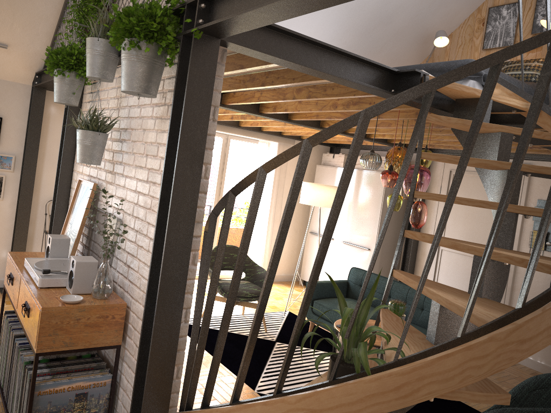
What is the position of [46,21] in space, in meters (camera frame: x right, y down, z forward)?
(-2.33, -1.67, 4.85)

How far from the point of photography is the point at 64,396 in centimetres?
248

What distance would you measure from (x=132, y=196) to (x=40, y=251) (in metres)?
3.63

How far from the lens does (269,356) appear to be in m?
4.63

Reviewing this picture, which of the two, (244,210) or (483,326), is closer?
(483,326)

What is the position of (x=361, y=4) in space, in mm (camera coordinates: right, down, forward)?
(1037, -2197, 5763)

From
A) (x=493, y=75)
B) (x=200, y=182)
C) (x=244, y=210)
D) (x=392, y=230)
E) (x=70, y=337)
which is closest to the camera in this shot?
(x=493, y=75)

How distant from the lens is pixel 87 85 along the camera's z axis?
348cm

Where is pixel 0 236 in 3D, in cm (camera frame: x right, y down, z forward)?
(-315, 58, 546)

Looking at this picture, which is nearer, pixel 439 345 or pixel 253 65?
pixel 439 345

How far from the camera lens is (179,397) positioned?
11.8 feet

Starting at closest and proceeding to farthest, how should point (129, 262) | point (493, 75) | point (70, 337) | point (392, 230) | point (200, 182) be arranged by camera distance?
1. point (493, 75)
2. point (200, 182)
3. point (70, 337)
4. point (129, 262)
5. point (392, 230)

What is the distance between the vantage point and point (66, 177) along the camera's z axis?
12.9ft

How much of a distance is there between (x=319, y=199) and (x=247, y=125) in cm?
167

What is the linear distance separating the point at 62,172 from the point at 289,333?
3.00 m

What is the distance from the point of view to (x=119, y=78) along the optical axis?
3192mm

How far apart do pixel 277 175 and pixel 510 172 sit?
5901 mm

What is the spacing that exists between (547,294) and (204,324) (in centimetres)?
150

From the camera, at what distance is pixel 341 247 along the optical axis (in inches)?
283

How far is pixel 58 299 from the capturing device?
250 centimetres

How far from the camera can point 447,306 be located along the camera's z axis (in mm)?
2103

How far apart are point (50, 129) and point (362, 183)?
13.8 feet

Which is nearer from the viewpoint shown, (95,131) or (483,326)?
(483,326)
